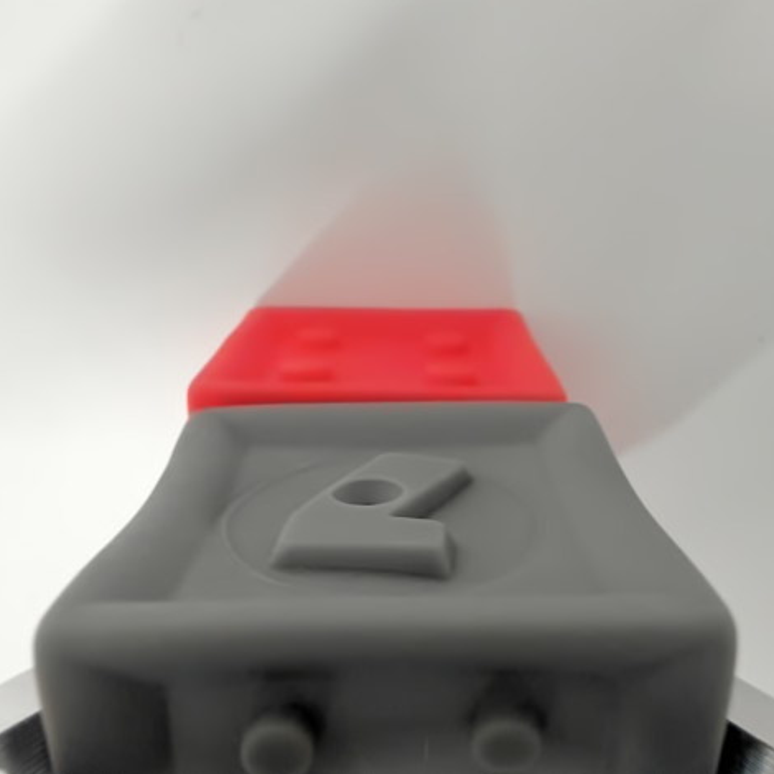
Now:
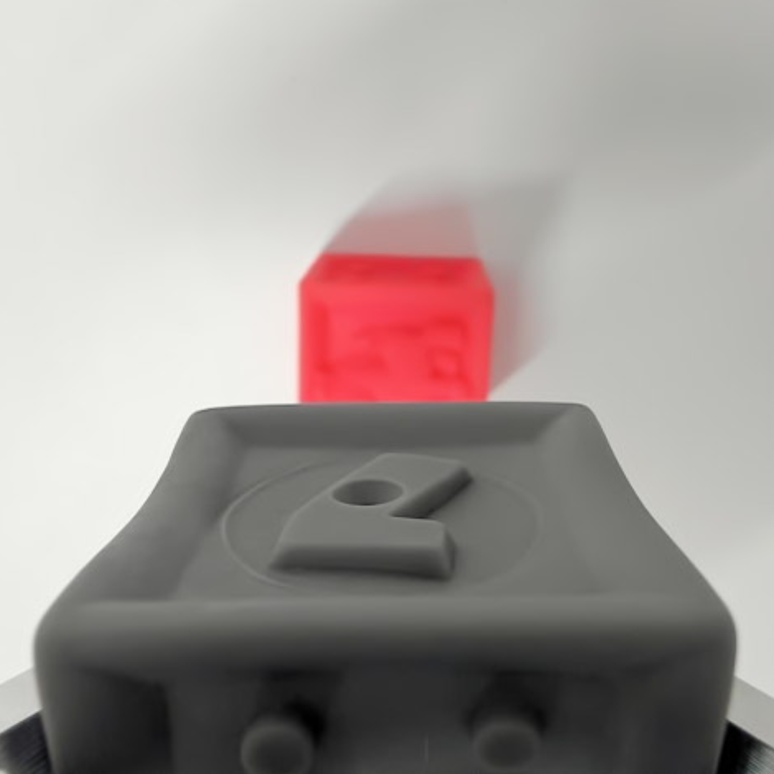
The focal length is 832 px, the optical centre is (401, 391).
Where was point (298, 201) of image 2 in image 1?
[217, 220]
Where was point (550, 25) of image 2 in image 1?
out of view
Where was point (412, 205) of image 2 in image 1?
[407, 223]
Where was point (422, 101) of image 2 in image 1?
[421, 46]
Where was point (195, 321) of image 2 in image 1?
[57, 417]
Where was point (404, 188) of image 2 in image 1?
[393, 196]
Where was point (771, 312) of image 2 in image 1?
out of view
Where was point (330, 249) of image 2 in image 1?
[273, 298]
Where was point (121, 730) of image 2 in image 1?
on the gripper
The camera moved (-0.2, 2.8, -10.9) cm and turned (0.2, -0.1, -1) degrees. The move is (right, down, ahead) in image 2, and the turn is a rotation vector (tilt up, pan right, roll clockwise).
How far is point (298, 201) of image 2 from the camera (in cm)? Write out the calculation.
Match in image 1: (217, 220)
Lens distortion: small
Corrected for the turn = (217, 220) rotated by (-0.2, 0.1, 1) degrees = (222, 220)
Shift in x = 222 − 298 = -76 px
Pixels from centre = 222 − 401 = -179 px
Depth = (focal length × move right − pixels from centre × move ahead) / shift = (832 × (-0.2) − (-179) × (-10.9)) / (-76) = (-166.4 − 1951.1) / (-76) = -2117.5 / (-76) = 27.9 cm
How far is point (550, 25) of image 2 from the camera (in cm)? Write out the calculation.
Match in image 1: out of view, so can't triangulate
Depth by eye ≈ 25.5 cm
